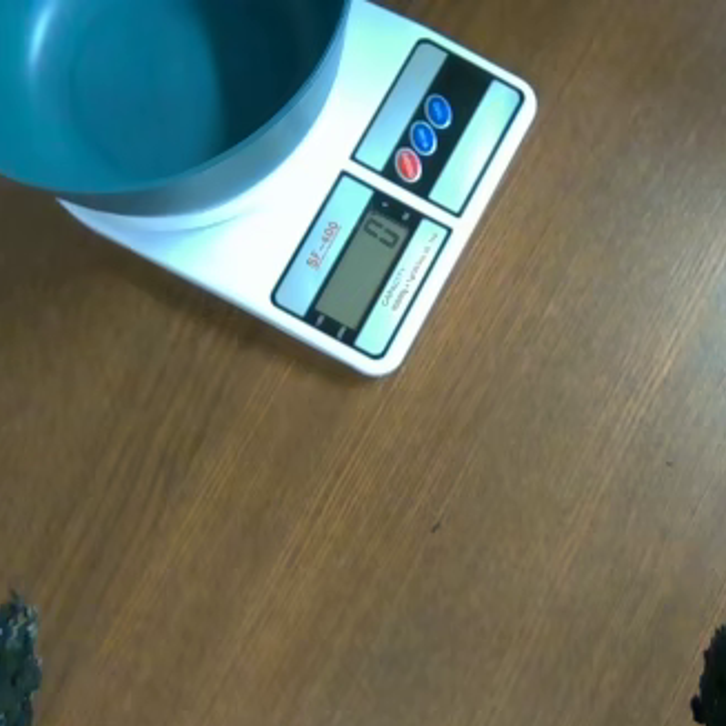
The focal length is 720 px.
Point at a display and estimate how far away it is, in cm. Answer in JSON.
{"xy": [347, 296], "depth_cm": 31.4}
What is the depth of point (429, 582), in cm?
31.0
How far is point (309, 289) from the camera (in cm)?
31.3
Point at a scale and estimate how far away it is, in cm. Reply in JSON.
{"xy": [327, 251], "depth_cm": 31.5}
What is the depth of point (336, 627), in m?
0.31
